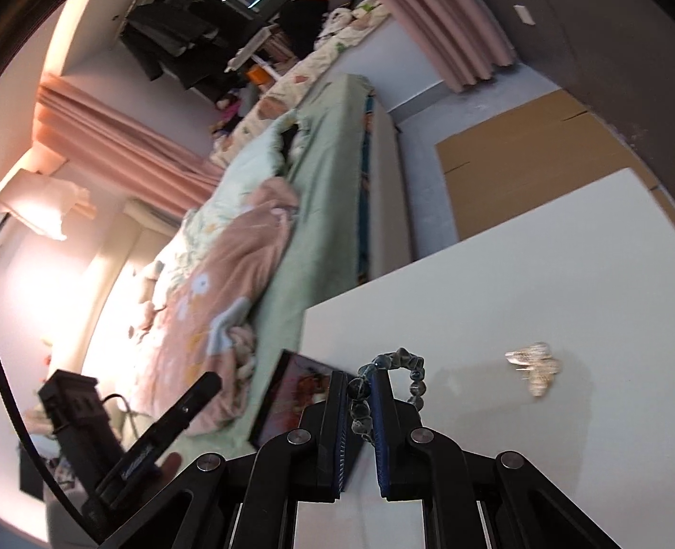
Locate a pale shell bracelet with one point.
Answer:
(535, 364)

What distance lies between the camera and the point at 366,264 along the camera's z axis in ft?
2.104

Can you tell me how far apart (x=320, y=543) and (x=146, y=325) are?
1.536 m

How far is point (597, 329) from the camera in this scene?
0.147 metres

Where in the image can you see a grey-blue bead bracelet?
(402, 364)

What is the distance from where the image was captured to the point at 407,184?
1.203 metres

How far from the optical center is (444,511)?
0.044m

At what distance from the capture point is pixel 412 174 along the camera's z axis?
3.982ft

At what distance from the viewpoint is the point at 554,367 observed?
161 mm

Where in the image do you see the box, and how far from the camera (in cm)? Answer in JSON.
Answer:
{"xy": [275, 397], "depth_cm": 29.7}

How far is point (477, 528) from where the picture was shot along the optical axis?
37 millimetres

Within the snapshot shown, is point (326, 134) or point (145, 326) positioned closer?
point (326, 134)

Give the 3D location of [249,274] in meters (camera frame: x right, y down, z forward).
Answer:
(-0.173, -0.003, 0.562)

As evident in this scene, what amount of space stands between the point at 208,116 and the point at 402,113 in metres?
1.655

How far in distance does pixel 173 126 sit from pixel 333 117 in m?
1.634

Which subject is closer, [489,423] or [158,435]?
[158,435]

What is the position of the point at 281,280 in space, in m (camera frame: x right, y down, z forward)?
(-0.103, 0.011, 0.537)

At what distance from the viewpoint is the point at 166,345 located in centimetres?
70.6

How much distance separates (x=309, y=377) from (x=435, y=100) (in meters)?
1.668
